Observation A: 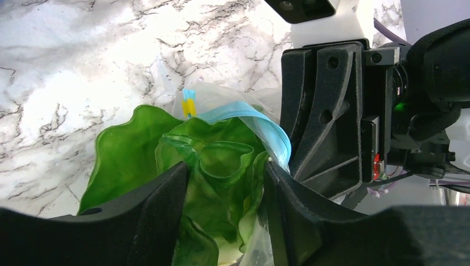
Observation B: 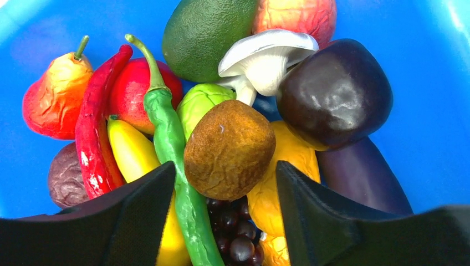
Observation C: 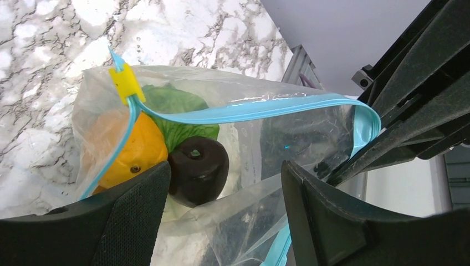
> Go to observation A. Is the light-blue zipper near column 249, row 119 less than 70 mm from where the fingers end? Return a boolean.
True
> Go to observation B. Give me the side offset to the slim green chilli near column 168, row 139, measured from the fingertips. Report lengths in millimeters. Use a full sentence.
I need to move sideways to line up with the slim green chilli near column 168, row 139, and the move is 42 mm left.
